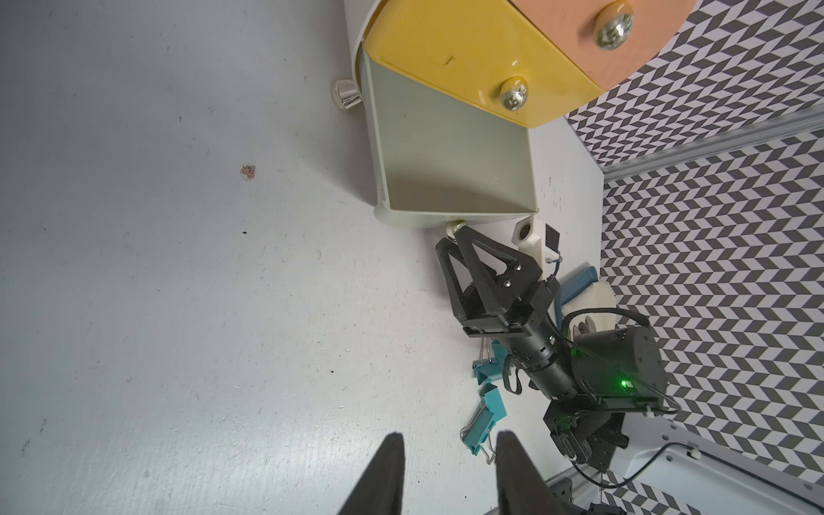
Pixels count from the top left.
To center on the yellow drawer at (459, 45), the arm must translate right.
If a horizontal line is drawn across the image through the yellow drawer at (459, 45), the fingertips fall below it.
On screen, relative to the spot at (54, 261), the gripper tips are lower.
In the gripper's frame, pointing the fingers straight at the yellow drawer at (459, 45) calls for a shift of 1 inch right and 5 inches up.
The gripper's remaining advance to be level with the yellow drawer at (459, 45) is 7 inches.
